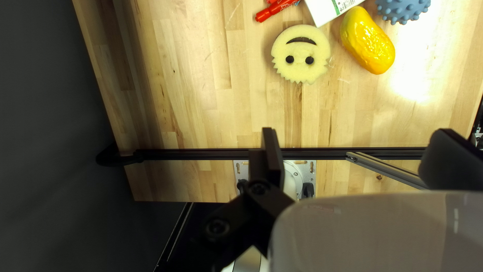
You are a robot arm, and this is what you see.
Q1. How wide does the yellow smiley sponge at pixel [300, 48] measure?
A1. 3.8 inches.

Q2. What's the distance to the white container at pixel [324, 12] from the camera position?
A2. 17.4 inches.

